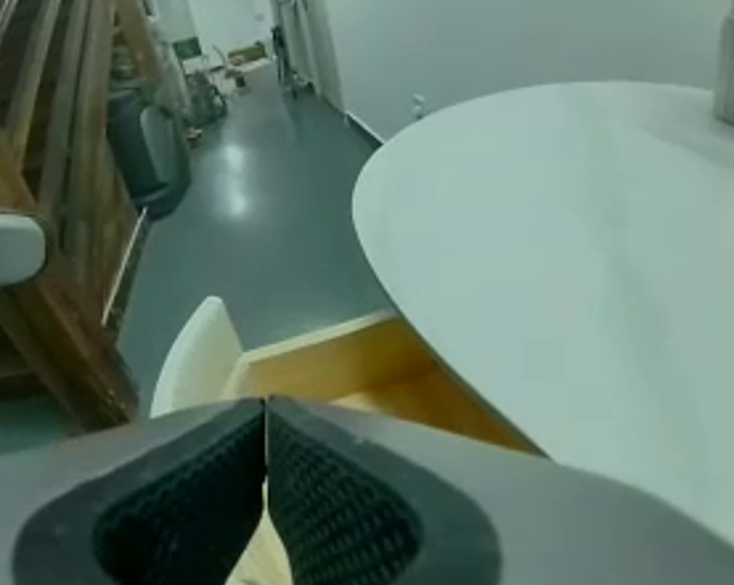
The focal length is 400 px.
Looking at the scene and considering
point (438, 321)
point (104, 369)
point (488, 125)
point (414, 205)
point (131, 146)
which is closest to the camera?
point (438, 321)

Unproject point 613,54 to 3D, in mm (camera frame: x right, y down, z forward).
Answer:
(460, -389, 606)

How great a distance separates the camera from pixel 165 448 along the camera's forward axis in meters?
0.076

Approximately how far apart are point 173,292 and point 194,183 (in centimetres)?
104.0

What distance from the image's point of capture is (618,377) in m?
0.179

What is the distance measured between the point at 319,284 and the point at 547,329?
1216 millimetres

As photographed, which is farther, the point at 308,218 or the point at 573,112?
the point at 308,218

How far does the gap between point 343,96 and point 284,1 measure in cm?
143.5

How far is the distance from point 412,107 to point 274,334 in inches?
41.40

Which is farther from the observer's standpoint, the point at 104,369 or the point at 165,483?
the point at 104,369

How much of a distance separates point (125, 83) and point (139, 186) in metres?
0.552

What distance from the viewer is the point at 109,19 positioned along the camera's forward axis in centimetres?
156.8

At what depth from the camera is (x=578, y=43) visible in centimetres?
66.5

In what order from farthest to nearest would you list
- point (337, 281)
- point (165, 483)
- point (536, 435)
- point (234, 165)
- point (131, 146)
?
point (234, 165) → point (131, 146) → point (337, 281) → point (536, 435) → point (165, 483)

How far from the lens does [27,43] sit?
739 mm

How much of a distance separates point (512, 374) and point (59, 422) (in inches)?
50.47

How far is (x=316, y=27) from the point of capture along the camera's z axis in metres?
2.598

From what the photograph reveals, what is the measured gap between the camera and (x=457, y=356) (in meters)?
0.201

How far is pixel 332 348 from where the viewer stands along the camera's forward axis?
39.9 centimetres

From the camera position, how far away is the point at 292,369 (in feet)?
1.314

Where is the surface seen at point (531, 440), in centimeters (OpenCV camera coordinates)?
(6.8, 6.1, 16.6)

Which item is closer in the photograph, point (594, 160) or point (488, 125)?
point (594, 160)

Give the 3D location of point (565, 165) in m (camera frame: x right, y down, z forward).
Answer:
(0.171, -0.100, 0.324)
